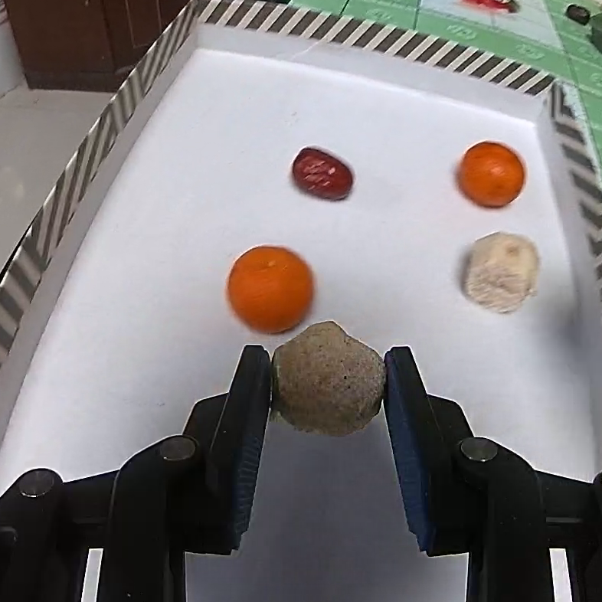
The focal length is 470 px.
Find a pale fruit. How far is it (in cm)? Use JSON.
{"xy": [502, 273], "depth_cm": 17.4}
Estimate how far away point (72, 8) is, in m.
1.185
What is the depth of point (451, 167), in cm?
23.8
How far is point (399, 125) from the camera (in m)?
0.251
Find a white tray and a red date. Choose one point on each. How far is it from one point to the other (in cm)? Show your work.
White tray: pixel (392, 55), depth ~ 25.9 cm
Red date: pixel (322, 173), depth ~ 20.2 cm
Gap across the image ~ 9.1 cm
Depth gap = 25.9 - 20.2 = 5.7 cm
Total distance = sqrt(gap across the image**2 + depth gap**2) = sqrt(9.1**2 + 5.7**2) = 10.7 cm
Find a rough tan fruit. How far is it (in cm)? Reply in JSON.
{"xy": [328, 391], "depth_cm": 10.8}
